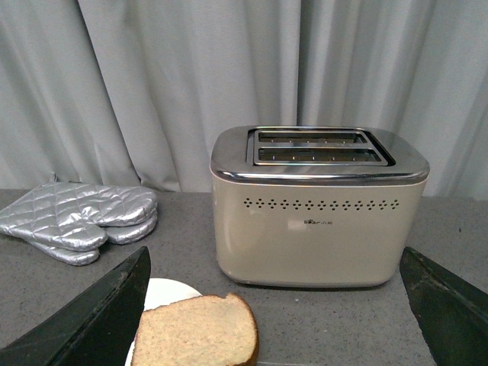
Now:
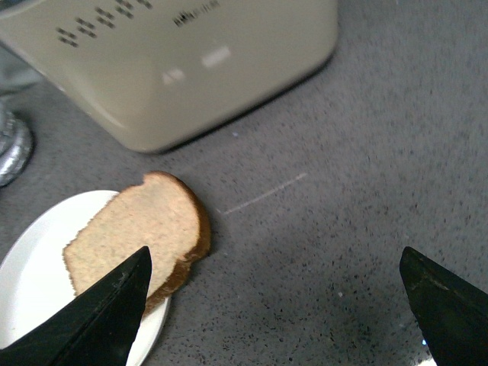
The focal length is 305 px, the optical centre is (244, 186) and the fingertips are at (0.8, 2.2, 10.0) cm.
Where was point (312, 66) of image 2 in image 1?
[369, 282]
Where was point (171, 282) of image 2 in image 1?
out of view
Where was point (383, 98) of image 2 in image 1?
[416, 333]
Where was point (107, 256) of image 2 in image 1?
[172, 335]
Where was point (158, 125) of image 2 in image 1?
[252, 265]
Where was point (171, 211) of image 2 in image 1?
[236, 328]
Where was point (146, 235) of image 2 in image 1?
[210, 335]
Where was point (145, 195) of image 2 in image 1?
[222, 307]
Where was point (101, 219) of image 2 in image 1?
[182, 306]
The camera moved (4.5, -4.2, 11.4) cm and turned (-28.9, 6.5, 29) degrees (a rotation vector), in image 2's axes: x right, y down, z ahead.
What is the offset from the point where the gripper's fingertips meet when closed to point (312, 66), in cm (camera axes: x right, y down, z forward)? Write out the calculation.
Match in image 1: (369, 282)
Lens distortion: small, but the parallax is too slight for a reliable depth
Estimated depth ~ 29.7 cm
Right of the camera = (x - centre x) * depth / focal length = (312 - 244) * 29.7 / 305 = 6.6 cm
Down from the camera = (y - centre y) * depth / focal length = (66 - 186) * 29.7 / 305 = -11.7 cm
From the fingertips = (right, down, depth) - fingertips = (6.6, -11.7, 29.7) - (0.8, 2.2, 10.0) = (5.8, -13.9, 19.7) cm
Between the fingers? no
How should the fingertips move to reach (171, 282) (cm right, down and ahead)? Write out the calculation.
Match in image 1: out of view, so can't triangulate
Estimated depth ~ 22.6 cm
Right of the camera = (x - centre x) * depth / focal length = (171 - 244) * 22.6 / 305 = -5.4 cm
Down from the camera = (y - centre y) * depth / focal length = (282 - 186) * 22.6 / 305 = 7.1 cm
From the fingertips = (right, down, depth) - fingertips = (-5.4, 7.1, 22.6) - (0.8, 2.2, 10.0) = (-6.2, 4.9, 12.6) cm
Between the fingers? no
